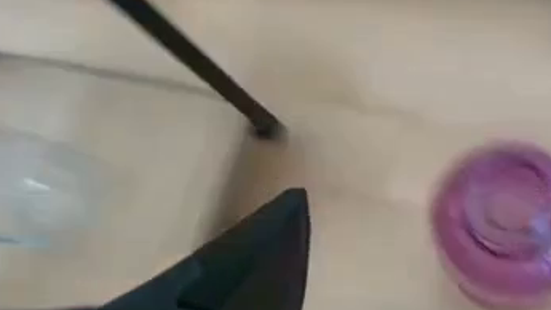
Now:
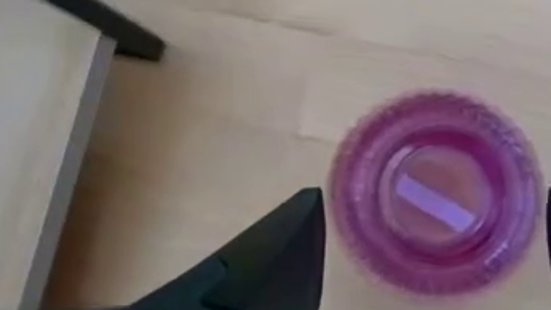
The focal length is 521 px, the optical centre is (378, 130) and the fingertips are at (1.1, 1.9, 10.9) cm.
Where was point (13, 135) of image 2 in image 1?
[175, 191]
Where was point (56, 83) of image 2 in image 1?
[208, 151]
